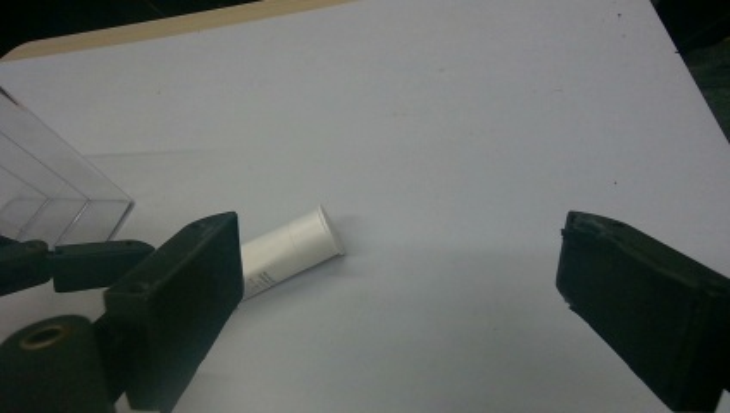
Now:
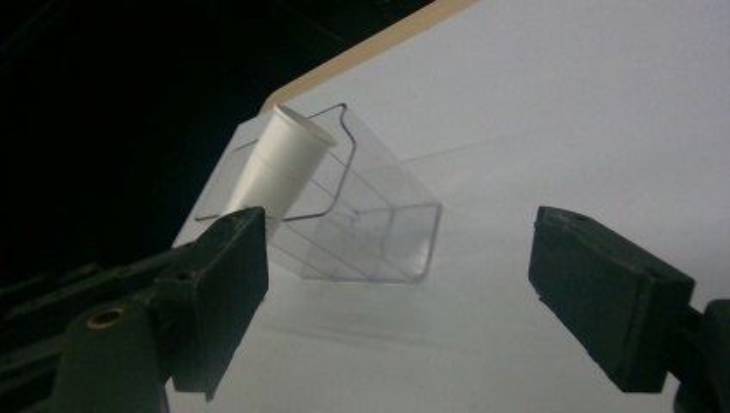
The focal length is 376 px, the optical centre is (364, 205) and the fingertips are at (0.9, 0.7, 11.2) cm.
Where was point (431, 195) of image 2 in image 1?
[122, 192]
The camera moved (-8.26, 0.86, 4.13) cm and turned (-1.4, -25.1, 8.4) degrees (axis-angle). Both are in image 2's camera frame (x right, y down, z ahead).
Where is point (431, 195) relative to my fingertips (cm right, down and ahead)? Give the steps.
In image 1: (122, 192)
Lens distortion: small
Without the rotation = (122, 192) rotated by (1.4, 25.1, -8.4) degrees = (313, 204)
Parallax in x = 313 − 431 = -118 px
Pixels from centre = 313 − 364 = -51 px
Depth = (focal length × move right − pixels from centre × move ahead) / parallax = (376 × (-8.26) − (-51) × 4.13) / (-118) = (-3105.76 − (-210.63)) / (-118) = -2895.13 / (-118) = 24.5 cm
Right of the camera = (x − centre x) × depth / focal length = (431 − 364) × 24.5 / 376 = 4.4 cm
Down from the camera = (y − centre y) × depth / focal length = (195 − 205) × 24.5 / 376 = -0.7 cm
From the fingertips = (right, down, depth) − fingertips = (4.4, -0.7, 24.5) − (0.9, 0.7, 11.2) = (3.5, -1.4, 13.3) cm
Between the fingers? no
